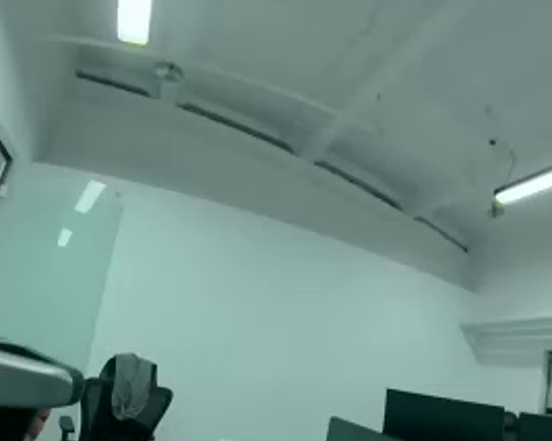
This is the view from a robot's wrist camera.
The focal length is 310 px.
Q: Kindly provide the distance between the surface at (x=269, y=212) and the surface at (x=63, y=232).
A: approx 1.75 m
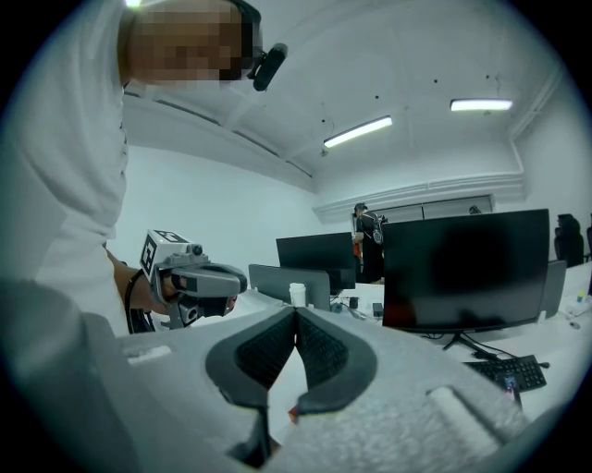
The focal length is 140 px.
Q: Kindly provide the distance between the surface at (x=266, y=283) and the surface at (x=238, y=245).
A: approx 1.16 m
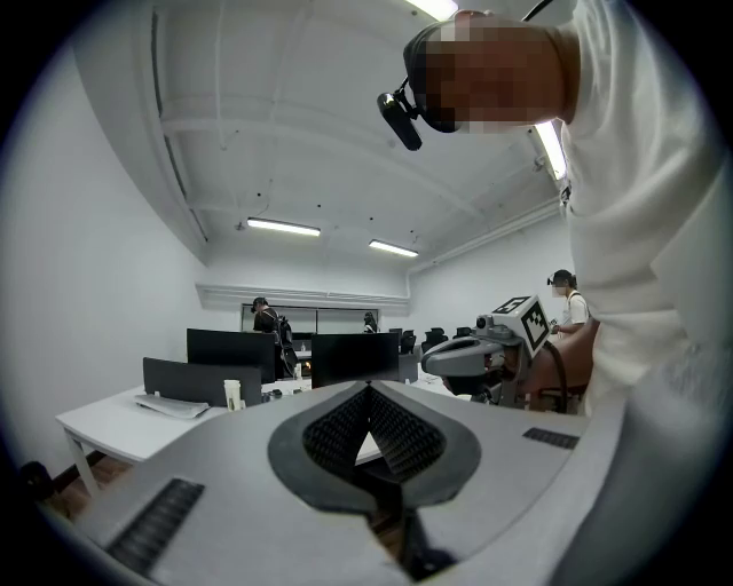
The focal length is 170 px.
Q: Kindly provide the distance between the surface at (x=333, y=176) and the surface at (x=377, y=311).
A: approx 3.56 m
